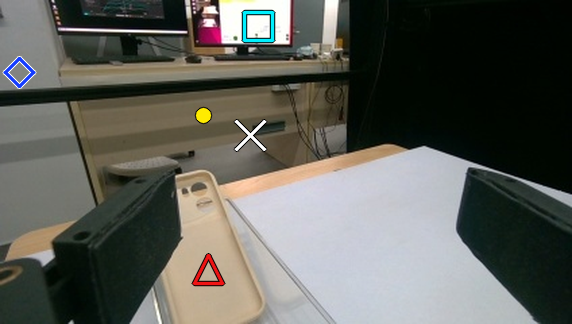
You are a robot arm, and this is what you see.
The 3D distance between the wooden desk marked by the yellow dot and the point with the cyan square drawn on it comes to 0.71 m.
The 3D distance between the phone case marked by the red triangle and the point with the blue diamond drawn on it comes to 1.21 m.
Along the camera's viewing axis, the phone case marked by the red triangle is 0.29 m out.
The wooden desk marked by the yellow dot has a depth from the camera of 1.49 m.
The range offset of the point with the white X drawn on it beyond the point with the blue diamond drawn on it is 0.66 m.
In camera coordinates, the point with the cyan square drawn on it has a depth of 1.79 m.
